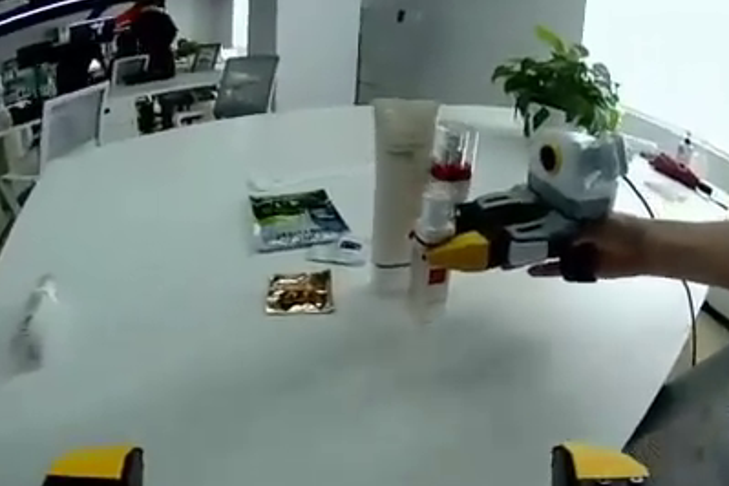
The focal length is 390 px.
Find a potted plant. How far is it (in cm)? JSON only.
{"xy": [559, 83], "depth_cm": 83.8}
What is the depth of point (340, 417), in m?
0.263
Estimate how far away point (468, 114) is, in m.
1.302
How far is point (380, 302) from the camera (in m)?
0.371
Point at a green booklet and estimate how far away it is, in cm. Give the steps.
Position in the image: (298, 218)
Edges: (253, 222), (339, 212)
Size in pixels = sqrt((339 - 253)^2 + (222 - 212)^2) = 87 px
True size: about 11.5 cm
Distance from the camera = focal length * true size / size in pixels = 390 * 11.5 / 87 = 51.6 cm
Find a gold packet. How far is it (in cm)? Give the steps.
Position in the image: (300, 293)
Edges: (267, 291), (331, 291)
Size in pixels = 331 - 267 = 64 px
True size: about 6.4 cm
Distance from the camera = focal length * true size / size in pixels = 390 * 6.4 / 64 = 39.0 cm
